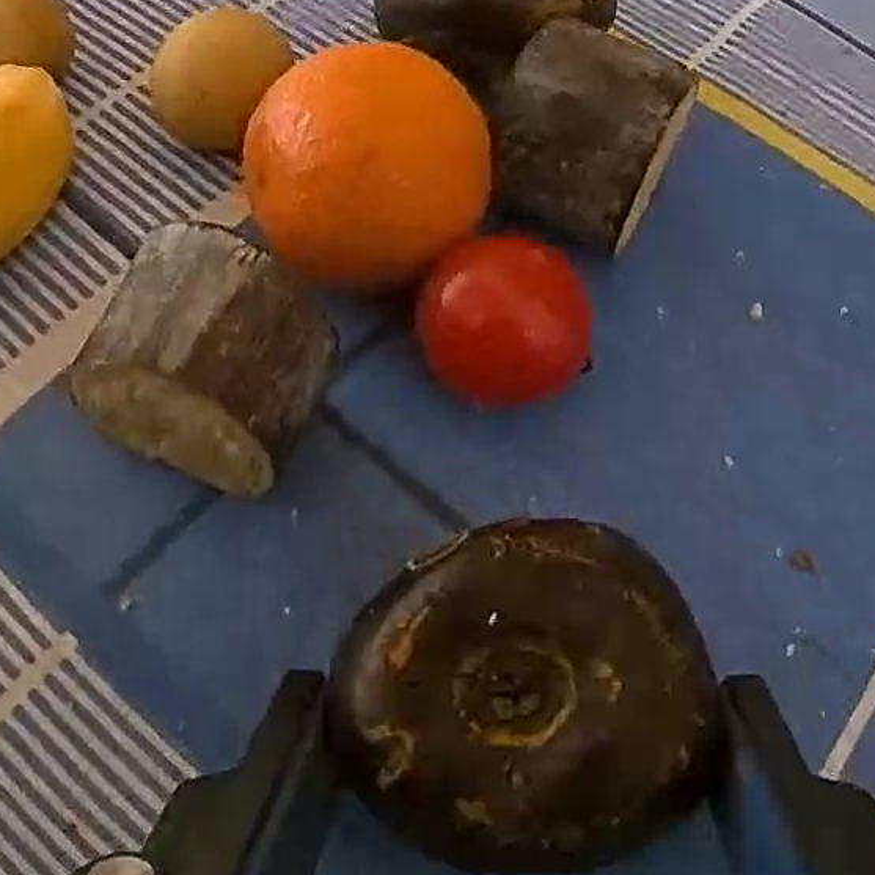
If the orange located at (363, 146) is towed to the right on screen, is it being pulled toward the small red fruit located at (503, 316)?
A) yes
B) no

A)

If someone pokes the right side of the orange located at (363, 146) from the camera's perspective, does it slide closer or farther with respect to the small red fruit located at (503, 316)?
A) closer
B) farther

B)

